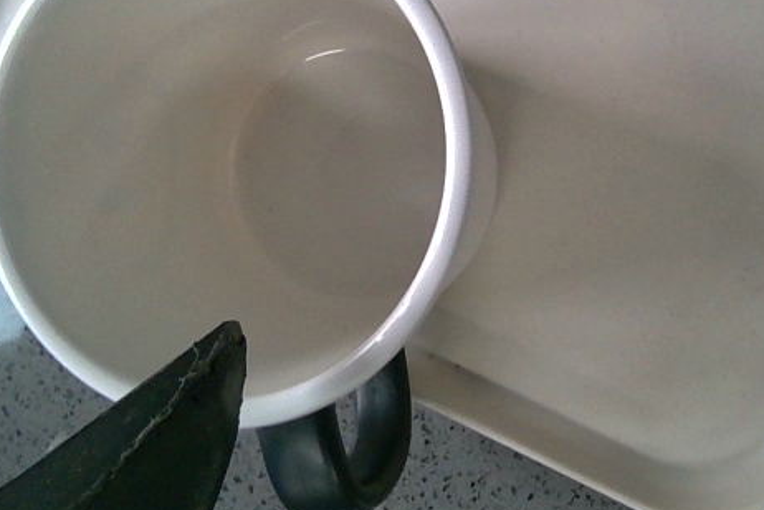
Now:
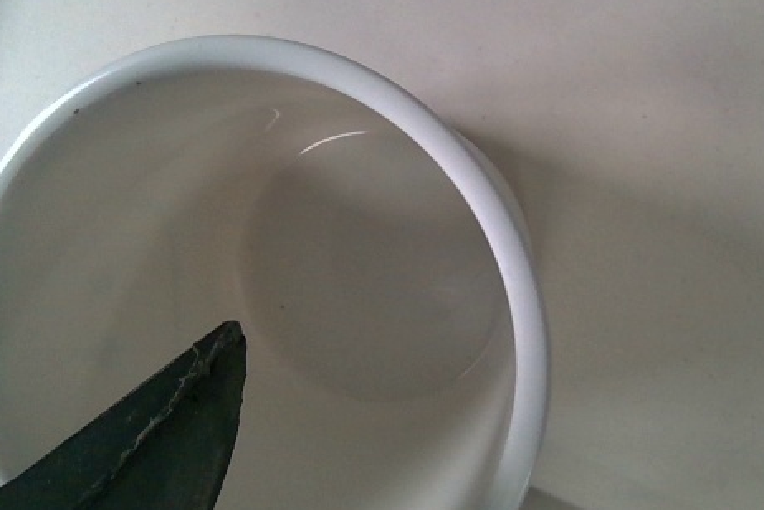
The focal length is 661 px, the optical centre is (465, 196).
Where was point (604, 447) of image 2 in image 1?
[560, 344]
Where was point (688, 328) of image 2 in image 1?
[639, 232]
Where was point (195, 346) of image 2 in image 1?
on the gripper
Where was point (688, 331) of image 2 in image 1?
[639, 236]
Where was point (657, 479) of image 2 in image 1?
[608, 374]
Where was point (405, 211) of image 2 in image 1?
[384, 123]
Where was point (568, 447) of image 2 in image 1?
[526, 343]
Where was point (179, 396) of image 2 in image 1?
on the gripper
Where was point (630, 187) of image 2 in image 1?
[587, 103]
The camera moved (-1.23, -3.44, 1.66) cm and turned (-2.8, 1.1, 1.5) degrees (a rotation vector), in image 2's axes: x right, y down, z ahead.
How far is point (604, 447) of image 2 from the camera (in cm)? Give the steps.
In image 1: (560, 344)
Lens distortion: small
Without the rotation = (560, 344) rotated by (2.8, -1.1, -1.5) degrees = (550, 308)
Shift in y = 308 - 447 = -139 px
Pixels from centre = 308 - 196 = 112 px
Depth = (focal length × move down - pixels from centre × move ahead) / shift = (661 × (-3.44) - 112 × 1.66) / (-139) = (-2273.84 - 185.92) / (-139) = -2459.76 / (-139) = 17.7 cm
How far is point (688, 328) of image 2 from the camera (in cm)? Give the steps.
In image 1: (639, 232)
Lens distortion: small
Without the rotation = (639, 232) rotated by (2.8, -1.1, -1.5) degrees = (626, 195)
Shift in y = 195 - 328 = -133 px
Pixels from centre = 195 - 196 = -1 px
Depth = (focal length × move down - pixels from centre × move ahead) / shift = (661 × (-3.44) - (-1) × 1.66) / (-133) = (-2273.84 - (-1.66)) / (-133) = -2272.18 / (-133) = 17.1 cm
